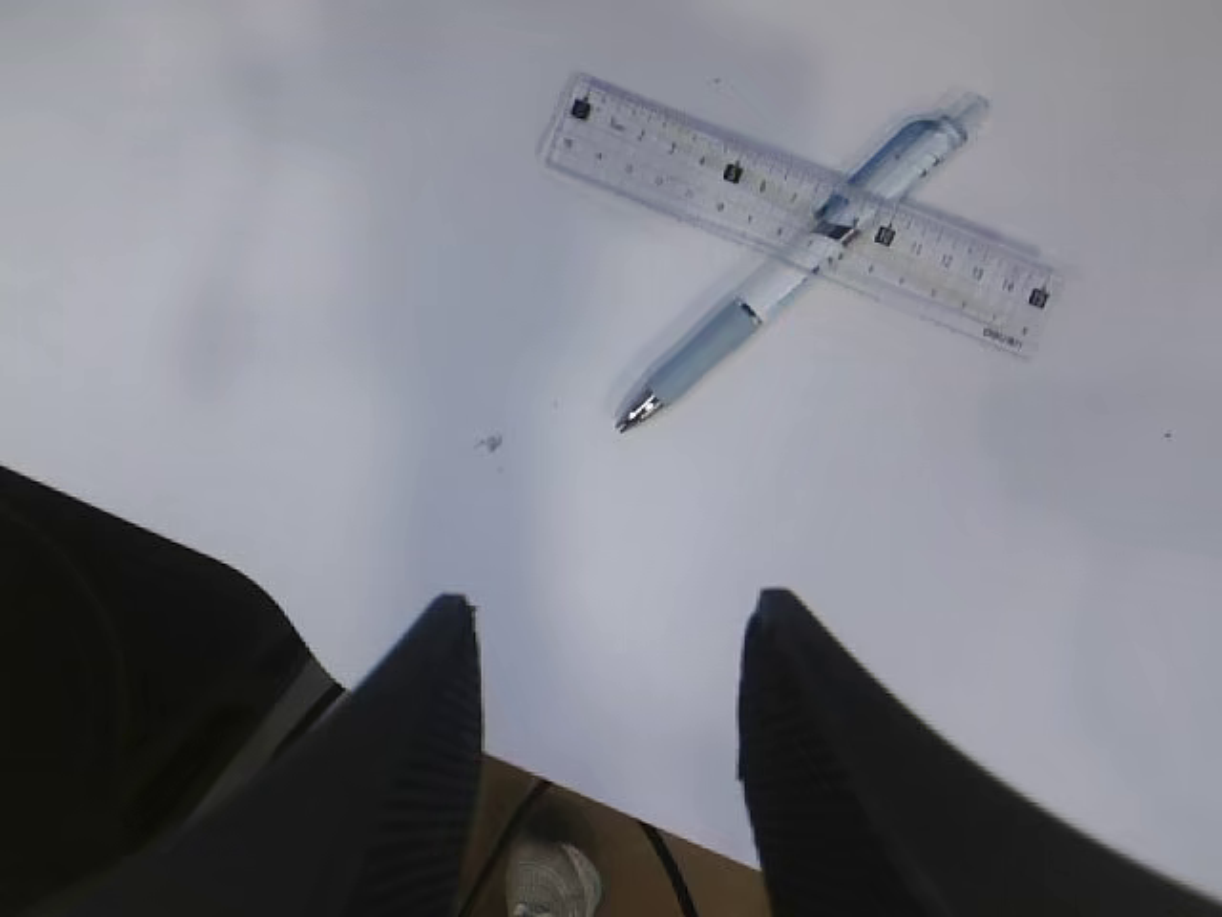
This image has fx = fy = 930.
In a left-to-right mirrored copy of this picture, which half holds the pen near (919, 148): left or right? left
Does hugging the left side of the frame give less or more clearance from the ruler near (919, 258) than hugging the right side? more
Which way should the pen near (919, 148) slide to get farther from the centre of the photo, left or right? right
